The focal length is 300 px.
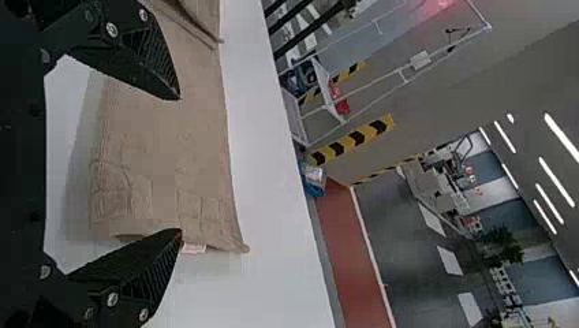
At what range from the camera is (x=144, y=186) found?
0.280 metres

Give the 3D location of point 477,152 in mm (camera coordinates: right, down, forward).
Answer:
(6772, -382, 10883)

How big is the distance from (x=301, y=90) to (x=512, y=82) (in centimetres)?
171.6

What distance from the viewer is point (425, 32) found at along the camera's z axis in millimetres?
2300

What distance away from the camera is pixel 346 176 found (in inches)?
114.40

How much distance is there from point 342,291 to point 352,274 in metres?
0.322

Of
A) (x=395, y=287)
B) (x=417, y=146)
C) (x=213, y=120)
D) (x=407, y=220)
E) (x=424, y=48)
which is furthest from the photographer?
(x=407, y=220)

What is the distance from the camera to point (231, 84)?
0.527 meters

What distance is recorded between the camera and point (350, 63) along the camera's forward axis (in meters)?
2.631

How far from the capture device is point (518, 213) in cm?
1158.1

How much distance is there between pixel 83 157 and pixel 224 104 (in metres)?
0.239

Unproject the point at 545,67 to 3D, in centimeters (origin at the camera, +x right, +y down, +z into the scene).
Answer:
(171.9, -65.0, 200.9)

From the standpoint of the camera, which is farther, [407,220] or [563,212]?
[563,212]

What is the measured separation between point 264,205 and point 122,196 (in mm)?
220

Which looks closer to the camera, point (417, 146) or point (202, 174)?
point (202, 174)

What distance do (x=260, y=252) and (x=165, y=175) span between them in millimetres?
162

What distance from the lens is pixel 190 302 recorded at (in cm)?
28.0

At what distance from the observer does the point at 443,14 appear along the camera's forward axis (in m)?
2.262

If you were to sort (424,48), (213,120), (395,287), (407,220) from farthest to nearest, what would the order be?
(407,220) → (395,287) → (424,48) → (213,120)

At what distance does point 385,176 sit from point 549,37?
3481 mm

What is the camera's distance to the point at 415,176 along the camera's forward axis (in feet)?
21.326

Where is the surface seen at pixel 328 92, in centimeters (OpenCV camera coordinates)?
(26.7, -54.6, 229.9)

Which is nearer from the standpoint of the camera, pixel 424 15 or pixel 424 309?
pixel 424 15
